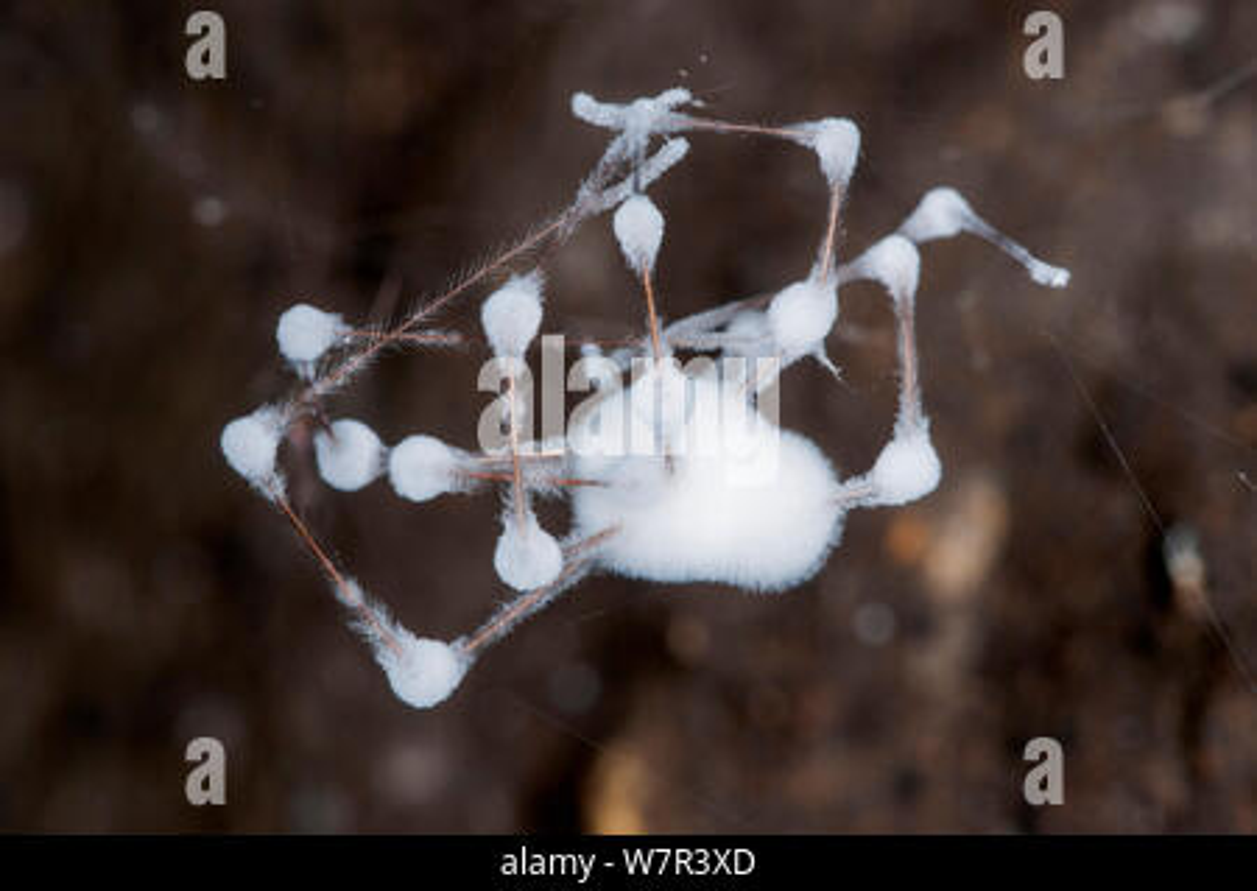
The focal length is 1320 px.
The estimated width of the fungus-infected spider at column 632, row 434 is 0.015 meters.
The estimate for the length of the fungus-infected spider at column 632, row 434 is 0.024 meters.
